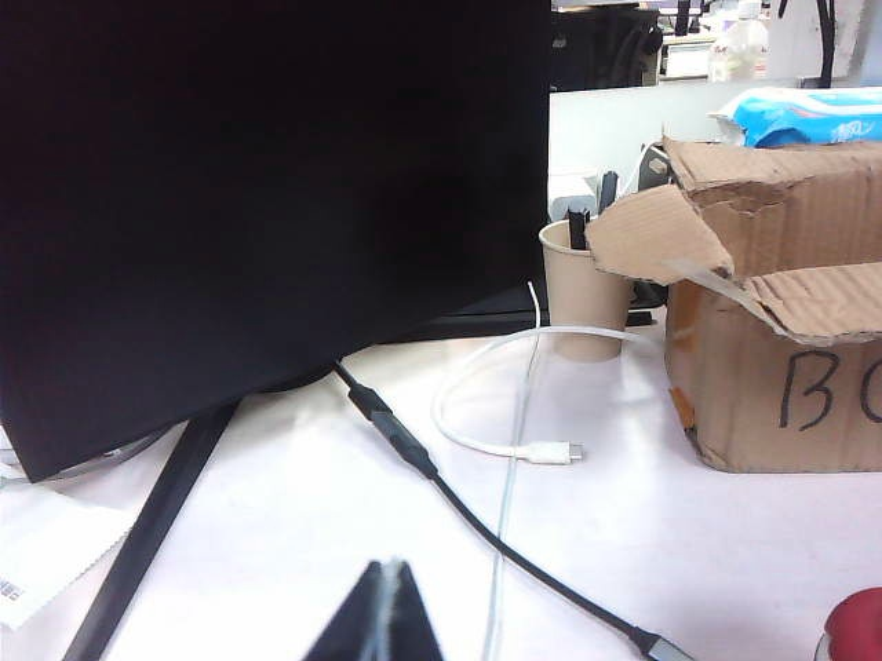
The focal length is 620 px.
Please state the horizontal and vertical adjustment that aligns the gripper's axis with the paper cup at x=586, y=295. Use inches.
It's 4.0 in right and 4.6 in down.

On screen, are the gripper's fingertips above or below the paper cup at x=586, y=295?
The gripper's fingertips appear below the paper cup at x=586, y=295 in the shot.

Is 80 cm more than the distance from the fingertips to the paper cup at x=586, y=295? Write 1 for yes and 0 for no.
1

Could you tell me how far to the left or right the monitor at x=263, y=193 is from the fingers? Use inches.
Close to 3.7 in left.

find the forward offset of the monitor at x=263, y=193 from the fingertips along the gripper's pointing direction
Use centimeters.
It's 26.4 cm.

